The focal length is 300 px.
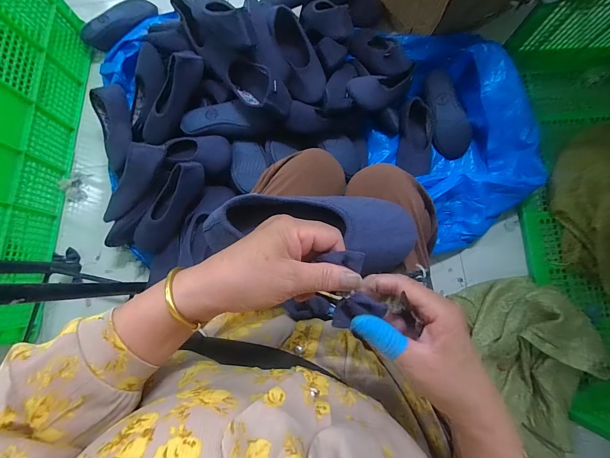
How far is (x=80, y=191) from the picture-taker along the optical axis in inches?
36.40

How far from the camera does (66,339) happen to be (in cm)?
21.6

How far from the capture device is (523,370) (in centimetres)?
78.0

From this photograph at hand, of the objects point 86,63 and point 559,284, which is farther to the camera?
point 86,63

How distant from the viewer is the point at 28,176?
0.82 metres

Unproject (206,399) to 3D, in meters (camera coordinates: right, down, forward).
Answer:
(-0.063, 0.110, 0.190)

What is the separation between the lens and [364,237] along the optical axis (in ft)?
1.14

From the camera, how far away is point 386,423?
0.24m

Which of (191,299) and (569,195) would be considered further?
(569,195)

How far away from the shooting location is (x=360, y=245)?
0.34m

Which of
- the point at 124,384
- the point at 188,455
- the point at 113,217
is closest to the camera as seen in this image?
the point at 188,455

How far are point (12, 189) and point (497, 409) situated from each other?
109.3cm

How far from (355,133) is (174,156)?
20.25 inches

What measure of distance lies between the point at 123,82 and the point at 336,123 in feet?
2.22

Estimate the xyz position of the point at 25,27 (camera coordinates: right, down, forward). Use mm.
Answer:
(-745, -536, 786)

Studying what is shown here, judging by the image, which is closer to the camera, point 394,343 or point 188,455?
point 188,455

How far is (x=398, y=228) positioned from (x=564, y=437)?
81.1 cm

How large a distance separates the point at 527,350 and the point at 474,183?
45.9 cm

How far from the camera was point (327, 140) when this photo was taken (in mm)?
836

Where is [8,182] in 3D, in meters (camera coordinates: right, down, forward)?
(-0.765, -0.121, 0.762)

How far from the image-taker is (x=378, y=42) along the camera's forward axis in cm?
89.7

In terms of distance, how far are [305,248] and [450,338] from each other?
130mm

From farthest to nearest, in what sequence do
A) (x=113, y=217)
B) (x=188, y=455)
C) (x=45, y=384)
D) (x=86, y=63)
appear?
(x=86, y=63), (x=113, y=217), (x=45, y=384), (x=188, y=455)
